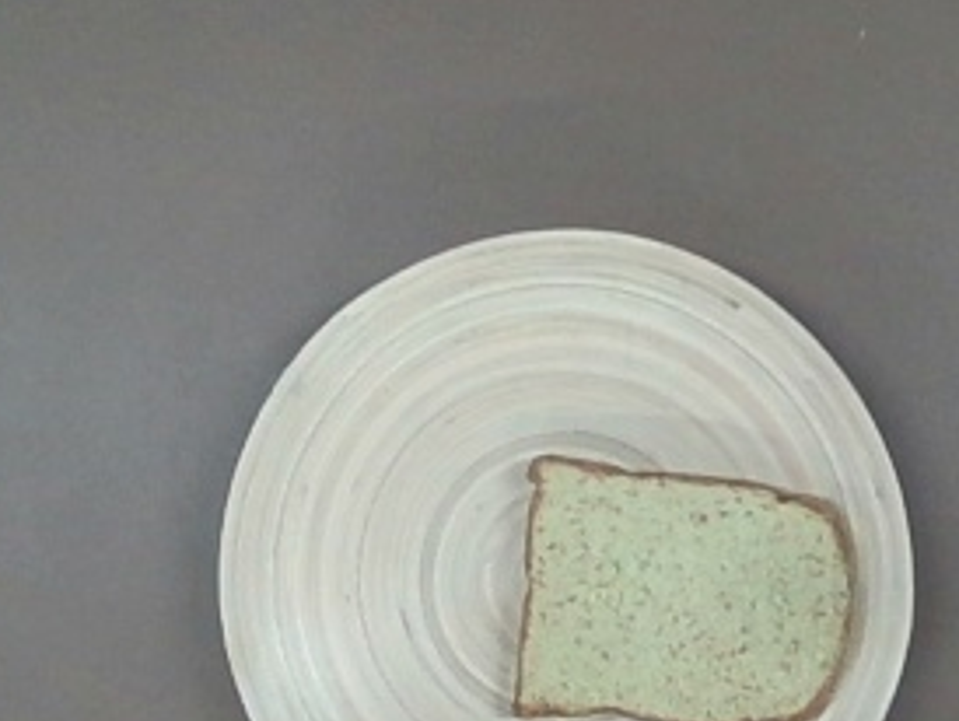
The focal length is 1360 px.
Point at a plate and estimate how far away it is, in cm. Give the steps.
Pixel: (593, 344)
Endpoints: (222, 577), (911, 577)
Apparent size = 911 - 222 = 689 px
Actual size ≈ 30.3 cm
Depth = focal length · actual size / apparent size = 1360 · 30.3 / 689 = 59.8 cm
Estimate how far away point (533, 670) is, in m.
0.602
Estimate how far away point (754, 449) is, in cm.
59.9
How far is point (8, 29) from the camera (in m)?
0.618
